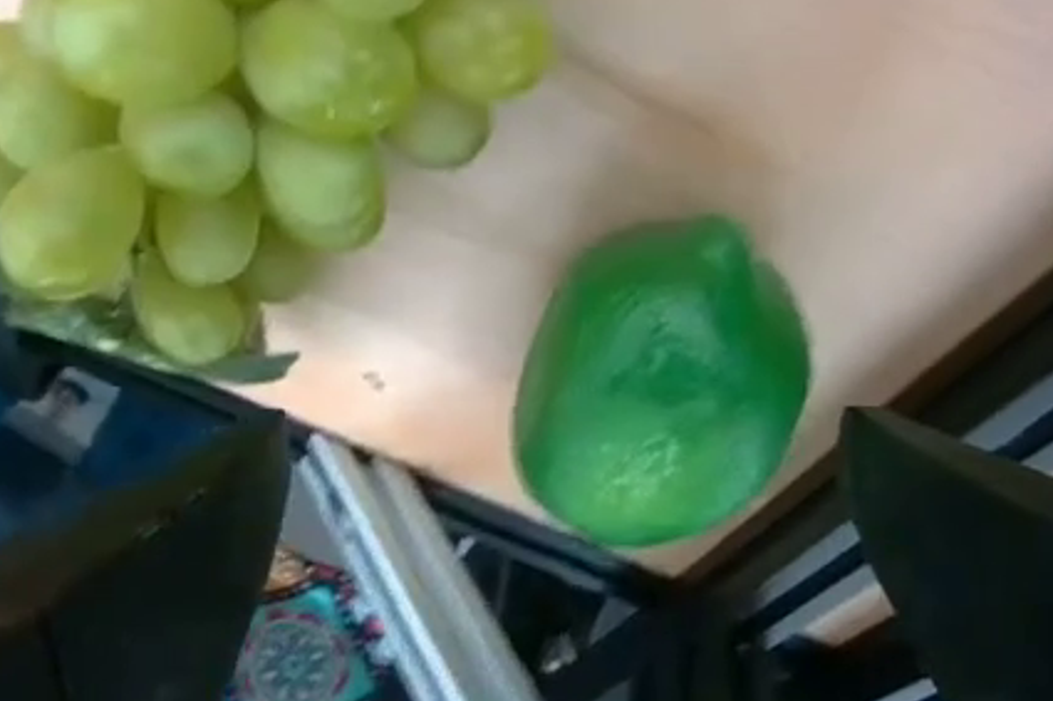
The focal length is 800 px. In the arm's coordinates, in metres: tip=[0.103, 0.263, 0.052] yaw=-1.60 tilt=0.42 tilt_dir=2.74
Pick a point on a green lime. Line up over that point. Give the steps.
Green lime: pixel (665, 377)
Spot straight below the gripper: (593, 187)
Gap right in the picture ~ 0.015 m
Gap up in the picture ~ -0.010 m
Picture right, in the arm's axes = (cos(yaw), sin(yaw)) = (cos(-1.60), sin(-1.60)) = (-0.029, -1.000)
Picture up, in the arm's axes = (-sin(yaw), cos(yaw)) = (1.000, -0.029)
Move = gap right * picture right + gap up * picture up = 0.015 * (-0.029, -1.000) + (-0.010) * (1.000, -0.029) = (-0.010, -0.015) m
Target = tip + move = (0.103, 0.263) + (-0.010, -0.015) = (0.093, 0.248) m
Length of the move = sqrt((-0.010)**2 + (-0.015)**2) = 0.018 m
Lined up before the move (within 0.02 m)? 0.018 < 0.02, so yes
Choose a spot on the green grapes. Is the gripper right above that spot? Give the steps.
Green grapes: pixel (221, 63)
Spot straight below the gripper: (593, 187)
Gap right in the picture ~ -0.049 m
Gap up in the picture ~ 0.040 m
Picture right, in the arm's axes = (cos(yaw), sin(yaw)) = (cos(-1.60), sin(-1.60)) = (-0.029, -1.000)
Picture up, in the arm's axes = (-sin(yaw), cos(yaw)) = (1.000, -0.029)
Move = gap right * picture right + gap up * picture up = -0.049 * (-0.029, -1.000) + 0.040 * (1.000, -0.029) = (0.041, 0.048) m
Target = tip + move = (0.103, 0.263) + (0.041, 0.048) = (0.144, 0.311) m
Length of the move = sqrt(0.041**2 + 0.048**2) = 0.063 m
Lined up (within 0.02 m)? 0.063 >= 0.02, so no
